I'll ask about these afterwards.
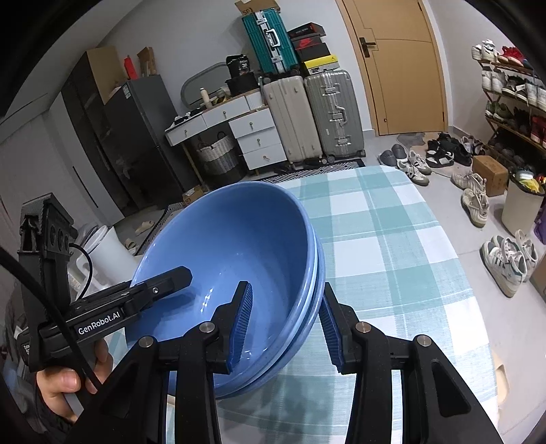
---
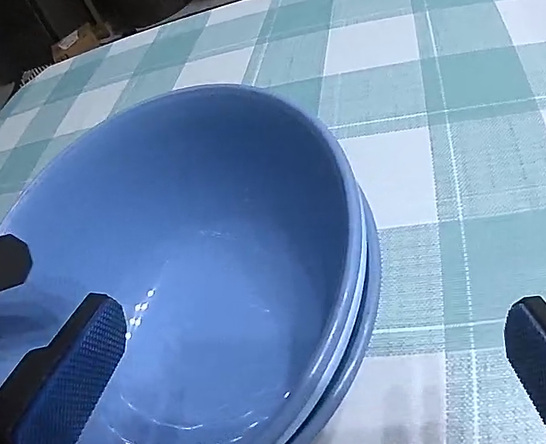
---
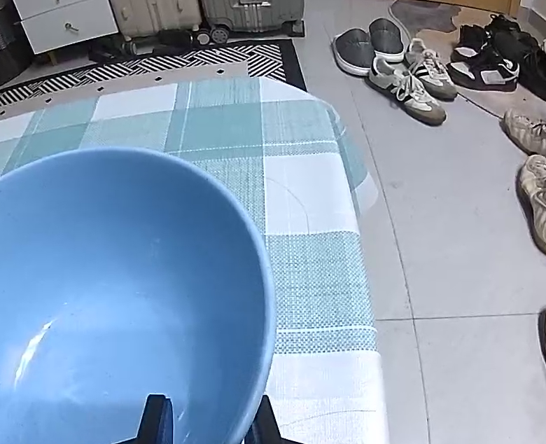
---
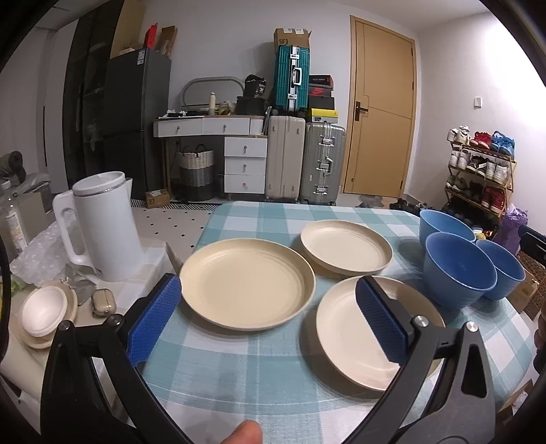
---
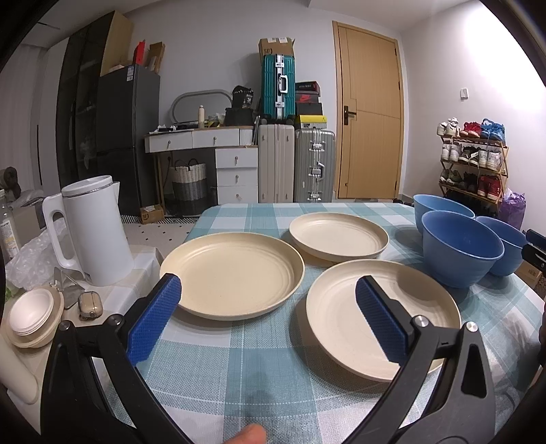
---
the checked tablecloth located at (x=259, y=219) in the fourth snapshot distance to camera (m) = 0.672
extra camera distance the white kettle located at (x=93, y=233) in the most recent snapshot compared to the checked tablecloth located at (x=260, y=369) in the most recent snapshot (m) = 0.203
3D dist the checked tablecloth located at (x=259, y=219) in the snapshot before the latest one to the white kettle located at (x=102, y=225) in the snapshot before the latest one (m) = 0.473
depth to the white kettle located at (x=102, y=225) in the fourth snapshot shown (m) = 0.411
